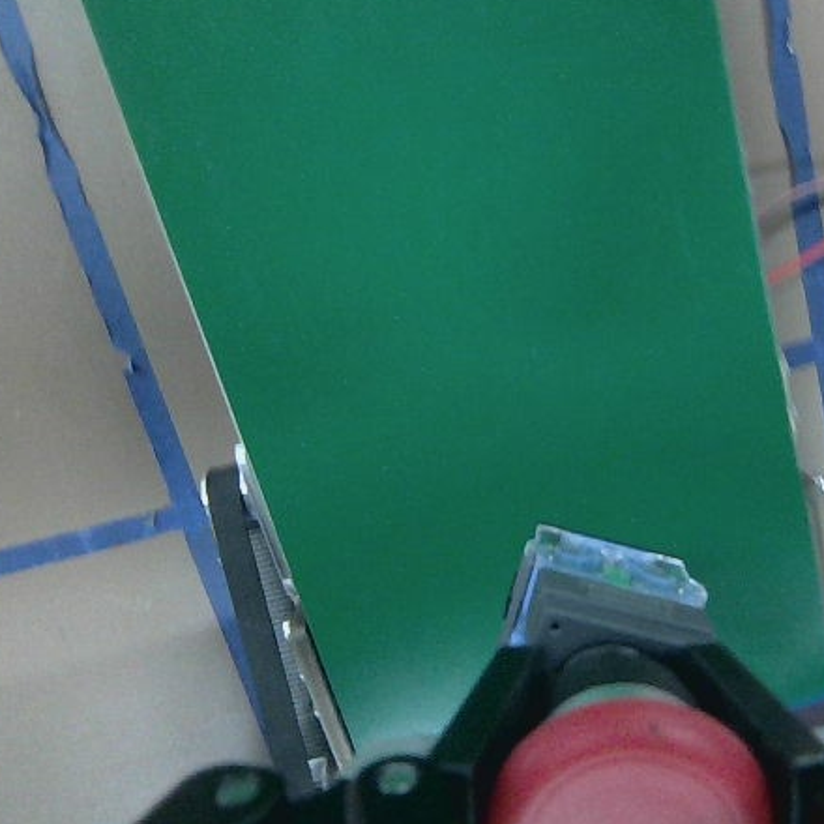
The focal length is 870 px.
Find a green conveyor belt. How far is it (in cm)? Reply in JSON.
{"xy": [439, 152], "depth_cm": 22.3}
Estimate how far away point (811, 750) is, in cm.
11.4
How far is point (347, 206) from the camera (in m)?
0.224
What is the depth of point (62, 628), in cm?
32.2
